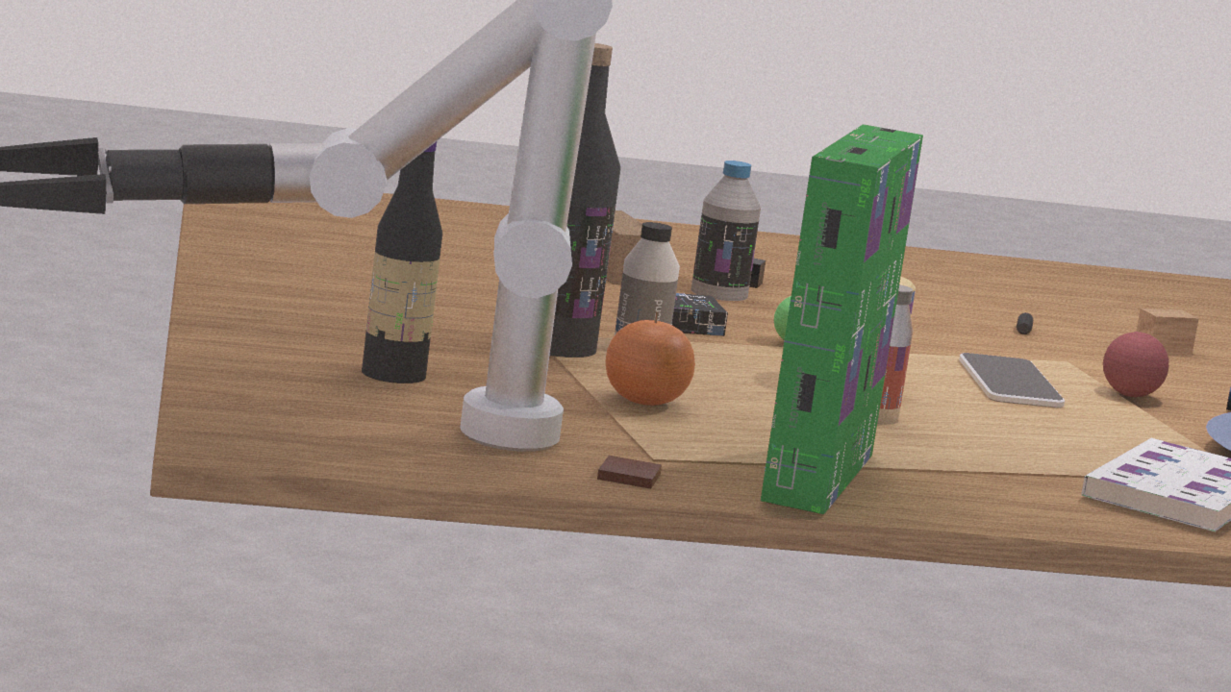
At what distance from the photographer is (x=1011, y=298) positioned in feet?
10.648

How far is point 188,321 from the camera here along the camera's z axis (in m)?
2.664

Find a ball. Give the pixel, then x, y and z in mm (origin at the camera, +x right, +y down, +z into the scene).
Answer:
(1136, 364), at (526, 19, 2814)

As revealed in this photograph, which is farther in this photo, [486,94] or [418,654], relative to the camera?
[418,654]

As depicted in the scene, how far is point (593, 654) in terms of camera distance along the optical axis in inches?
145.38

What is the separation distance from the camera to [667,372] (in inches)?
100.02

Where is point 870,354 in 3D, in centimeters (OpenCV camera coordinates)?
(21.9, 0.7, 239.1)

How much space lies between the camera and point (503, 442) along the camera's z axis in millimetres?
2383

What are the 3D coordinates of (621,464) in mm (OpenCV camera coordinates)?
(5, 101, 2360)

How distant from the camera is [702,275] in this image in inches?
119.92

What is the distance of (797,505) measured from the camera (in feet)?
7.623

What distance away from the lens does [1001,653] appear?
3.905m

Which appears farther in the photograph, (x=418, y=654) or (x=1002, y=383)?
(x=418, y=654)

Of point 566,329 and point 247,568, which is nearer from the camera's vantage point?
point 566,329

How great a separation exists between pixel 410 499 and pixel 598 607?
1636 mm

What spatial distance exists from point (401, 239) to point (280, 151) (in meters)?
0.162

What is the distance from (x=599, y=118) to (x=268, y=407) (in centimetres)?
47.1

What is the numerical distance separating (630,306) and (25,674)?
1052mm
